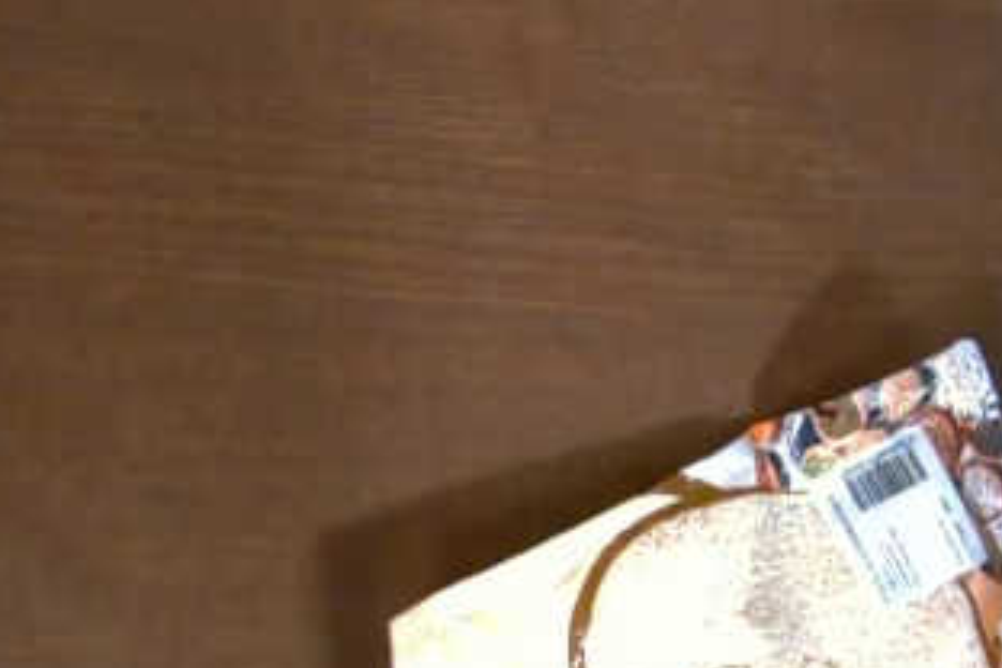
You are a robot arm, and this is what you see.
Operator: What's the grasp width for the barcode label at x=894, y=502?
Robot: 4 cm
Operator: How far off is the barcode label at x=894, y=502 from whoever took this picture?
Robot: 33 cm
